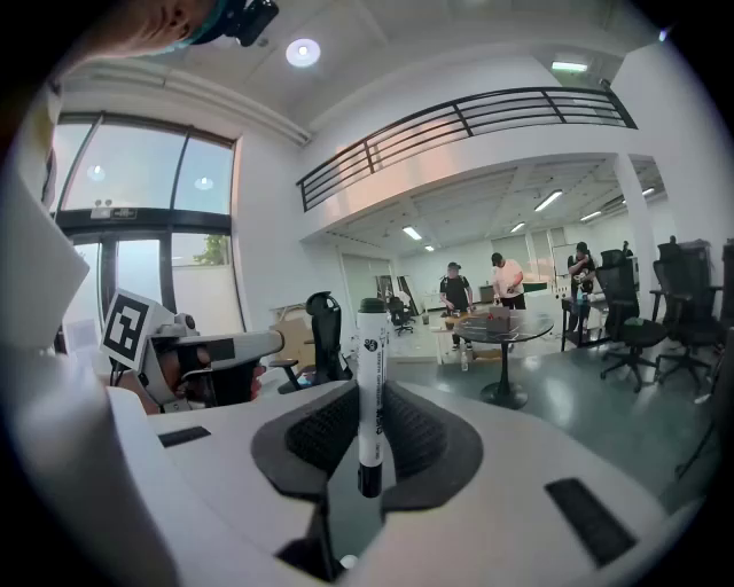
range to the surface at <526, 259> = 209 in
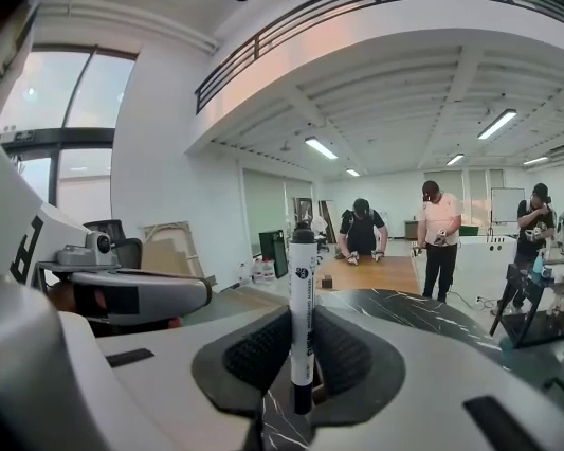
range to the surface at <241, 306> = 86 in
